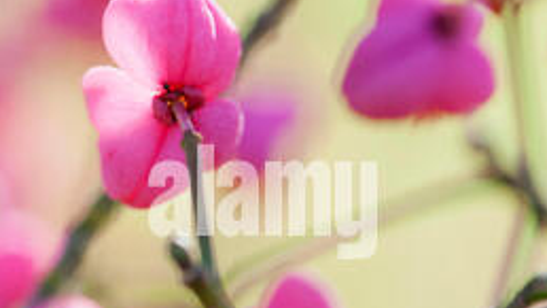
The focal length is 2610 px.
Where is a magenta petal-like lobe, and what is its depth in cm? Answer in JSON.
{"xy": [418, 58], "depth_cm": 18.3}
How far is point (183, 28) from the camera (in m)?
0.17
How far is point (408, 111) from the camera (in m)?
0.18
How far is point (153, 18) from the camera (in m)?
0.17
